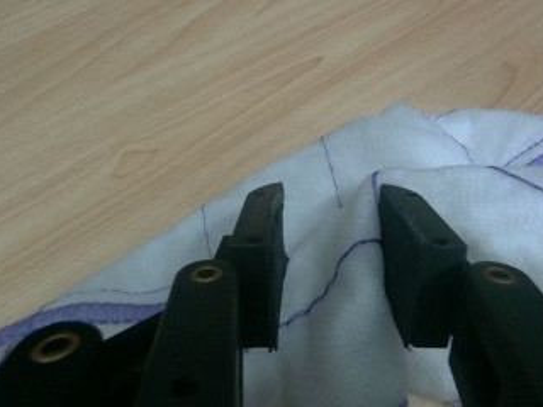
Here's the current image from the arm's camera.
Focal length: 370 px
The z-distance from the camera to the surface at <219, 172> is 158mm.
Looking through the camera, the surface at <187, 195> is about 154mm away.
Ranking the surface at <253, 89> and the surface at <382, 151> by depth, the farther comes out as the surface at <253, 89>.
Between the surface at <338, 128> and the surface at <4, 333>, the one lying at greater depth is the surface at <338, 128>.
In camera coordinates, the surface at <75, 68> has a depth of 191mm.
